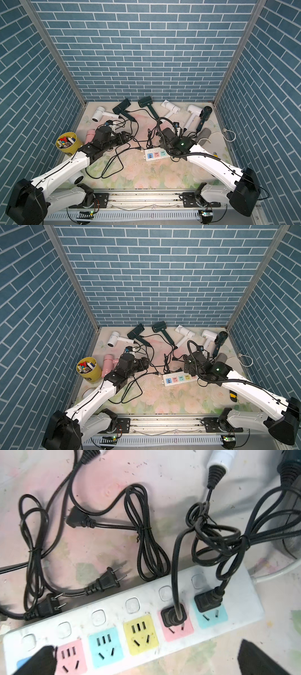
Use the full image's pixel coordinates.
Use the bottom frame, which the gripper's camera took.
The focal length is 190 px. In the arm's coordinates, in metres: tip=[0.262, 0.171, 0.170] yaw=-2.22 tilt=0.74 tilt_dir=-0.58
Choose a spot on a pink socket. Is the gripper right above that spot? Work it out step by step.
Pink socket: at (187, 628)
Going straight down, the gripper lands at: (149, 621)
Offset right in the picture ≈ 0.043 m
Offset up in the picture ≈ -0.006 m
Picture right, in the arm's axes = (cos(yaw), sin(yaw)) = (cos(-2.22), sin(-2.22)) = (-0.605, -0.797)
Picture up, in the arm's axes = (-sin(yaw), cos(yaw)) = (0.797, -0.605)
Move = offset right * picture right + offset up * picture up = 0.043 * (-0.605, -0.797) + (-0.006) * (0.797, -0.605) = (-0.031, -0.031) m
Goal = tip + move = (0.262, 0.171) + (-0.031, -0.031) = (0.231, 0.140) m
Distance to move = sqrt((-0.031)^2 + (-0.031)^2) = 0.044 m
Lined up (within 0.02 m)? 0.044 >= 0.02, so no
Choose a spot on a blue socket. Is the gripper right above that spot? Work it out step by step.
Blue socket: at (211, 618)
Going straight down, the gripper lands at: (149, 621)
Offset right in the picture ≈ 0.071 m
Offset up in the picture ≈ 0.005 m
Picture right, in the arm's axes = (cos(yaw), sin(yaw)) = (cos(-2.22), sin(-2.22)) = (-0.605, -0.797)
Picture up, in the arm's axes = (-sin(yaw), cos(yaw)) = (0.797, -0.605)
Move = offset right * picture right + offset up * picture up = 0.071 * (-0.605, -0.797) + 0.005 * (0.797, -0.605) = (-0.039, -0.060) m
Goal = tip + move = (0.262, 0.171) + (-0.039, -0.060) = (0.223, 0.111) m
Distance to move = sqrt((-0.039)^2 + (-0.060)^2) = 0.072 m
Lined up (within 0.02 m)? 0.072 >= 0.02, so no
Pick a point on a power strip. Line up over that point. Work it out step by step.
Power strip: at (244, 602)
Going straight down, the gripper lands at: (149, 621)
Offset right in the picture ≈ 0.110 m
Offset up in the picture ≈ 0.021 m
Picture right, in the arm's axes = (cos(yaw), sin(yaw)) = (cos(-2.22), sin(-2.22)) = (-0.605, -0.797)
Picture up, in the arm's axes = (-sin(yaw), cos(yaw)) = (0.797, -0.605)
Move = offset right * picture right + offset up * picture up = 0.110 * (-0.605, -0.797) + 0.021 * (0.797, -0.605) = (-0.050, -0.100) m
Goal = tip + move = (0.262, 0.171) + (-0.050, -0.100) = (0.212, 0.071) m
Distance to move = sqrt((-0.050)^2 + (-0.100)^2) = 0.112 m
Lined up to begin with (within 0.02 m)? 0.112 >= 0.02, so no
